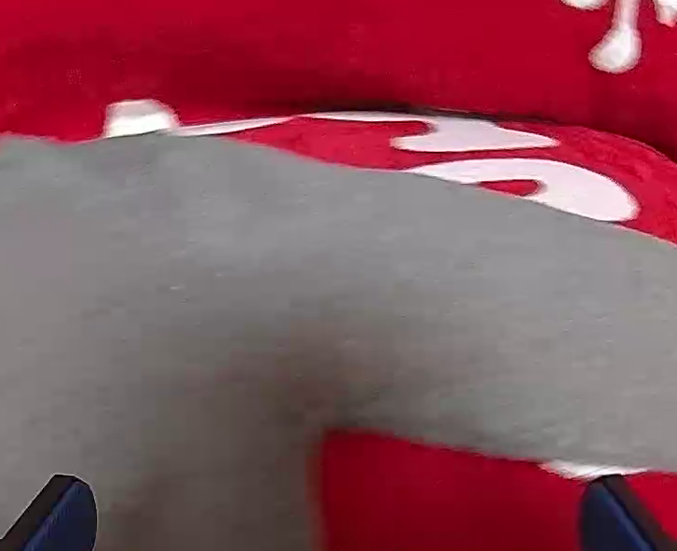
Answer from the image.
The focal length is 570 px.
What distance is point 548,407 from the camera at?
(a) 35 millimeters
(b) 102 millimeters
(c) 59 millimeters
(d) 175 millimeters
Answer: d
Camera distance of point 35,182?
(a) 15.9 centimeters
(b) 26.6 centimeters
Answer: b
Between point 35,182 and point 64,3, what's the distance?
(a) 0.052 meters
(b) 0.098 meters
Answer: b
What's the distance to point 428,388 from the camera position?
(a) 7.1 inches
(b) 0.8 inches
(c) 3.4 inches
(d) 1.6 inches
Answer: a
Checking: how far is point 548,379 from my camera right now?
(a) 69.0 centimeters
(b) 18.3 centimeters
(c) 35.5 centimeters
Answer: b
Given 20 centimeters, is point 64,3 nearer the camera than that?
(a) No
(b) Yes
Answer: a
